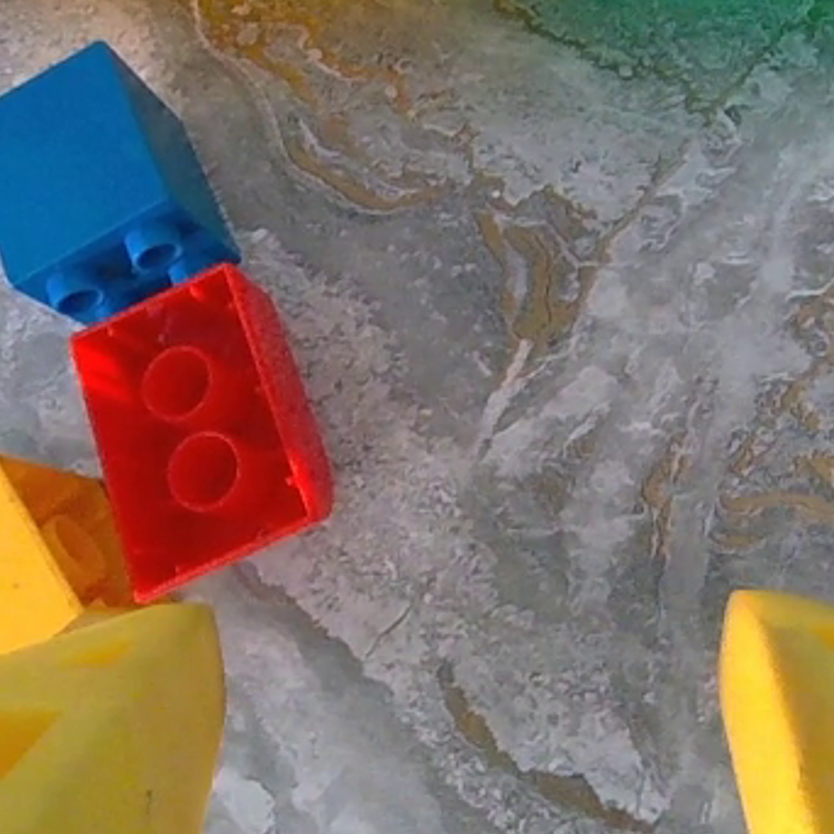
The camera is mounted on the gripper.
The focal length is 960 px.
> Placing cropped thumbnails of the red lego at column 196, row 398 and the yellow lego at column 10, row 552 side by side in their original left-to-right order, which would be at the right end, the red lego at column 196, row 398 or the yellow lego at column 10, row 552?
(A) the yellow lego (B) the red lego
B
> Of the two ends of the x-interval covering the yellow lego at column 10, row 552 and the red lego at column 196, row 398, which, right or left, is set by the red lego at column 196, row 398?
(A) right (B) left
A
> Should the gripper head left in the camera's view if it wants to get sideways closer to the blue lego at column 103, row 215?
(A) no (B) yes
B
